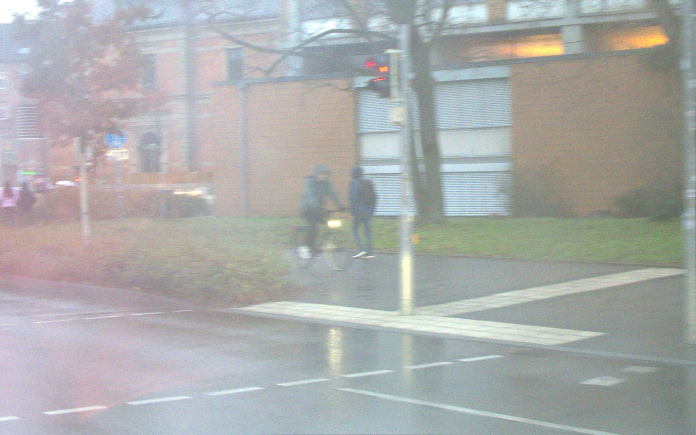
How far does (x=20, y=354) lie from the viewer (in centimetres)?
1242

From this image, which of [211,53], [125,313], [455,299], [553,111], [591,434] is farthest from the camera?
[211,53]

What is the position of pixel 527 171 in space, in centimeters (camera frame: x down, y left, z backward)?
(-126, -555, -3786)

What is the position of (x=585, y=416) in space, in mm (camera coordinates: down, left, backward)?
(1418, -1687, -8733)

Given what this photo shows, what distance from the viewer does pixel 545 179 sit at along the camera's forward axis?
37527mm

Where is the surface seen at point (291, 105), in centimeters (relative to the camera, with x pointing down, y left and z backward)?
(-373, 188, -4347)

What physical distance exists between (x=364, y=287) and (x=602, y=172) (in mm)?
19417

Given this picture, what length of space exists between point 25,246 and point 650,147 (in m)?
19.6

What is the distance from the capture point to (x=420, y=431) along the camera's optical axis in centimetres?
832

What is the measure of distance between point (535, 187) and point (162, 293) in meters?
21.0

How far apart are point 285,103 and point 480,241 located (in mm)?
20141

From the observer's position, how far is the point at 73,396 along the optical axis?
989cm

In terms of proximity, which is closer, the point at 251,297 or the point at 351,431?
the point at 351,431

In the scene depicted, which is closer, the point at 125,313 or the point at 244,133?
the point at 125,313

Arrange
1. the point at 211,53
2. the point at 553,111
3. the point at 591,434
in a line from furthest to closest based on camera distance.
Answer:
1. the point at 211,53
2. the point at 553,111
3. the point at 591,434

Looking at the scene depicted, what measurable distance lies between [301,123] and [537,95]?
9120 mm

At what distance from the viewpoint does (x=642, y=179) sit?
3599 centimetres

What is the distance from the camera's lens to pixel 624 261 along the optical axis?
20137mm

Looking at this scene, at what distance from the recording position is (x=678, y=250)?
67.3 feet

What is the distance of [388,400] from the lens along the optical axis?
953cm

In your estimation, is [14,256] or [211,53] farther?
[211,53]

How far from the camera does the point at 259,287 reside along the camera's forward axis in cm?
1733

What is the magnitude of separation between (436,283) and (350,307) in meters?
2.55
